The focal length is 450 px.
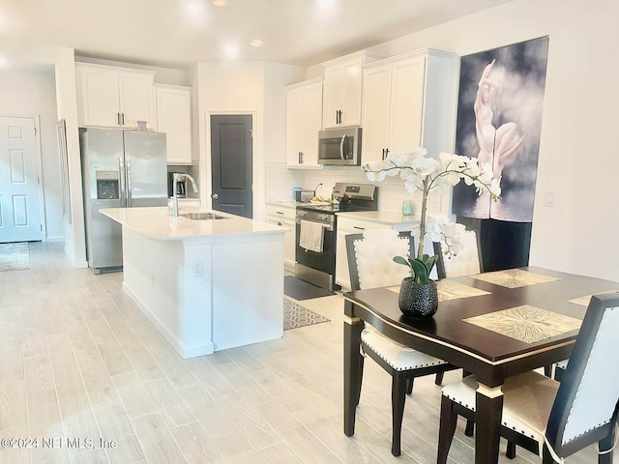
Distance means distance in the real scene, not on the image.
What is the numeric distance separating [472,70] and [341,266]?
230 centimetres

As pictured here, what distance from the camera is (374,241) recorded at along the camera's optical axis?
2574mm

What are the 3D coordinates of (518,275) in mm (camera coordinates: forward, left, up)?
(2604, -1211, -255)

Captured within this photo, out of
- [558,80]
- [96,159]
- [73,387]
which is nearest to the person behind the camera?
[73,387]

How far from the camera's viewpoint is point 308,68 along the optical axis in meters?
6.41

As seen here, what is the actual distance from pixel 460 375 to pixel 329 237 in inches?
89.0

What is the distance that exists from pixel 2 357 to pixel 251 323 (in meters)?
1.75

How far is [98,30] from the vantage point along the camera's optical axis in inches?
188

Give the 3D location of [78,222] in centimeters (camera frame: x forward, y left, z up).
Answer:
(583, 299, 12)

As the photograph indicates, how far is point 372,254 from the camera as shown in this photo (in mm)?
2562

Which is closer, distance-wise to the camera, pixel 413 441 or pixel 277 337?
pixel 413 441

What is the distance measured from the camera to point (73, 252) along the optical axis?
19.7 ft

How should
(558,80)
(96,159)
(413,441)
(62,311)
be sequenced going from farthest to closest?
(96,159)
(62,311)
(558,80)
(413,441)

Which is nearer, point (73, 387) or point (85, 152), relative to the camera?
point (73, 387)

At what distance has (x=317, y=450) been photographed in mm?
2182

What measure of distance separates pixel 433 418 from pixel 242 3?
3530mm

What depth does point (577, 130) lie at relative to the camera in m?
3.32

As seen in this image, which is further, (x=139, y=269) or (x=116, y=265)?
(x=116, y=265)

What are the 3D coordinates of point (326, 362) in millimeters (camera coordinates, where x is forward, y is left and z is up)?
(3168, -119, -922)

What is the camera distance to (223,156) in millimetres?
6449

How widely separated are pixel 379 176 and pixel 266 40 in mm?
3771

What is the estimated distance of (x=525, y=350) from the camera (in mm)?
1538

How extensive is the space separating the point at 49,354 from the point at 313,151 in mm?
3757
